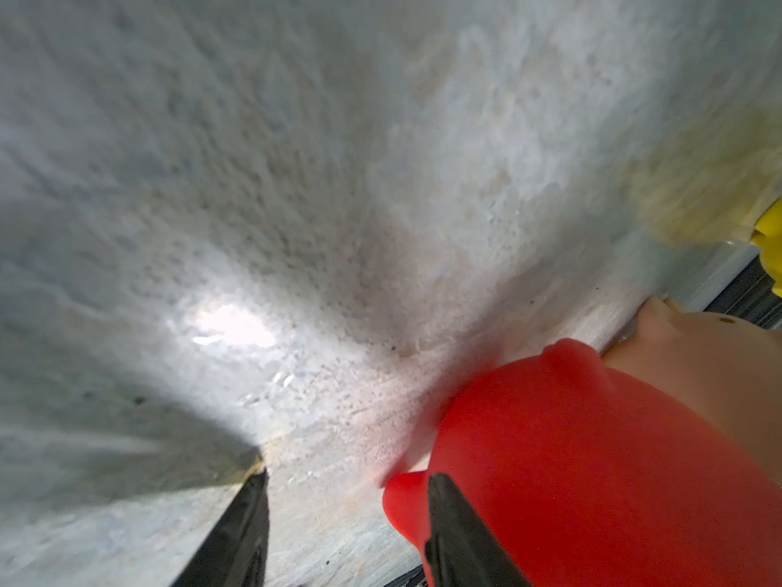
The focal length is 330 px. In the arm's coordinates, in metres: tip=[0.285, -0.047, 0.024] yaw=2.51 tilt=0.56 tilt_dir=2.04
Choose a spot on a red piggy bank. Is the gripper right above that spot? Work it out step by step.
Red piggy bank: at (613, 494)
Where the gripper would land: (323, 437)
Offset right in the image ≈ 0.060 m
Offset up in the image ≈ 0.006 m (measured parallel to the ground, though from here the point appears below the landing spot)
Image right, in the arm's axes = (cos(yaw), sin(yaw)) = (cos(2.51), sin(2.51)) = (-0.807, 0.590)
Image up, in the arm's axes = (-sin(yaw), cos(yaw)) = (-0.590, -0.807)
Move = offset right · image right + offset up · image up = 0.060 · (-0.807, 0.590) + 0.006 · (-0.590, -0.807) = (-0.052, 0.031) m
Target = tip + move = (0.285, -0.047) + (-0.052, 0.031) = (0.233, -0.016) m
Distance to move = √((-0.052)² + 0.031²) = 0.061 m
Lined up (within 0.02 m)? 0.061 ≥ 0.02, so no
